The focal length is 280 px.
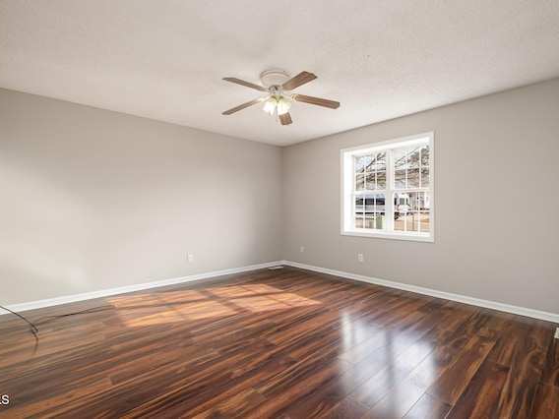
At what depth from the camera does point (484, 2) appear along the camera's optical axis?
1846mm

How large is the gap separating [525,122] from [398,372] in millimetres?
3016

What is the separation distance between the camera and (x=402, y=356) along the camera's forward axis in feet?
7.45

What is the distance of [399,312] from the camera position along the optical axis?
3.22 m

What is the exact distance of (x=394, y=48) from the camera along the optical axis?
2382mm

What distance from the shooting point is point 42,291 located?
3.60 metres

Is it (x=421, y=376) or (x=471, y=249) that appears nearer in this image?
(x=421, y=376)

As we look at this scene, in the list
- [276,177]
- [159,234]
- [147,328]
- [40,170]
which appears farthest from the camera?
[276,177]

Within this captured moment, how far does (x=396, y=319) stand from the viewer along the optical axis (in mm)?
3028

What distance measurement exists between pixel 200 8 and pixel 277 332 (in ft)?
9.05

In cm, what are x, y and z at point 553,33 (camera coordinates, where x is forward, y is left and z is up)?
(212, -214, 137)

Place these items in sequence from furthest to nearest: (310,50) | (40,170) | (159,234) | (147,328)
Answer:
(159,234) > (40,170) > (147,328) > (310,50)

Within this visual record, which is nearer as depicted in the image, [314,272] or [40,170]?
[40,170]

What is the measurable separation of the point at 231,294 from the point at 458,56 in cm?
378

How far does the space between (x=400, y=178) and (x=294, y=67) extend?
101 inches

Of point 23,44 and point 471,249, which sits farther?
point 471,249

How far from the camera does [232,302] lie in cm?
370

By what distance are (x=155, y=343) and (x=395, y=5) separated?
3305 millimetres

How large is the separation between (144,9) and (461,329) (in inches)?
151

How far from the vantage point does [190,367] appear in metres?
2.21

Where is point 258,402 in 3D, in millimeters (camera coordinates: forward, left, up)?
(1778, 130, -1210)

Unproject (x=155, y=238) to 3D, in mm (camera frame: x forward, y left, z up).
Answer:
(4485, 1911, -452)

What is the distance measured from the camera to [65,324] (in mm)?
3070
